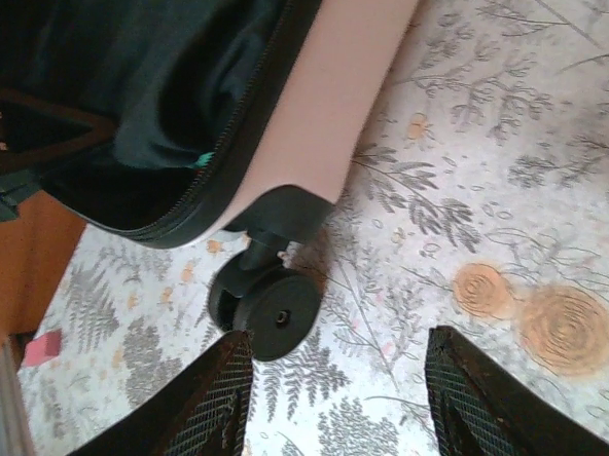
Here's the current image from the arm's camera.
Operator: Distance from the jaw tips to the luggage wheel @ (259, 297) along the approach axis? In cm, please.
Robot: 10.5
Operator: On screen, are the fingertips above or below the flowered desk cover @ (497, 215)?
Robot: below
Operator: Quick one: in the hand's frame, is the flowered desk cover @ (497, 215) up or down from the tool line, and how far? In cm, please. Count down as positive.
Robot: 2.2
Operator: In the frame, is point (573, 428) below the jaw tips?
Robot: yes
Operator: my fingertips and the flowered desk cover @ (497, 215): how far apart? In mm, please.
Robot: 142
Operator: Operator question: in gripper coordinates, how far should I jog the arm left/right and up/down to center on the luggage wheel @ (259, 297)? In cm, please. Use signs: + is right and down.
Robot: -4.2, 6.9
